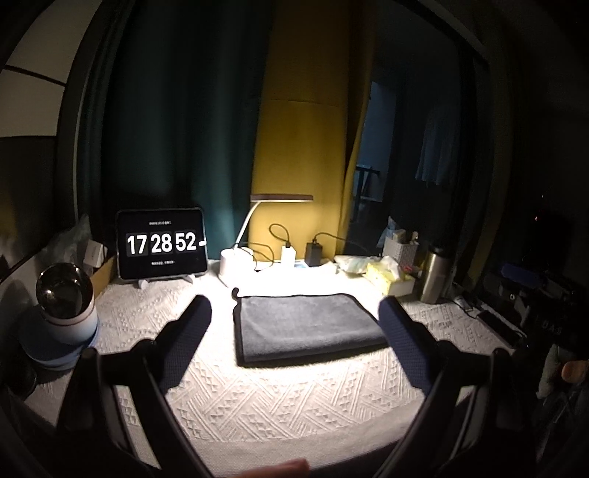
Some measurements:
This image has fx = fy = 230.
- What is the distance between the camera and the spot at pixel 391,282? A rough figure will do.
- About 536 millimeters.
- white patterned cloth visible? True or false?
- true
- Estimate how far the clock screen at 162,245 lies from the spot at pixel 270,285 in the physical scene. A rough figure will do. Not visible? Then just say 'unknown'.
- Roughly 309 millimeters.
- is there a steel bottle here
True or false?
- true
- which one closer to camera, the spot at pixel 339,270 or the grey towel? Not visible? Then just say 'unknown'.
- The grey towel, I think.
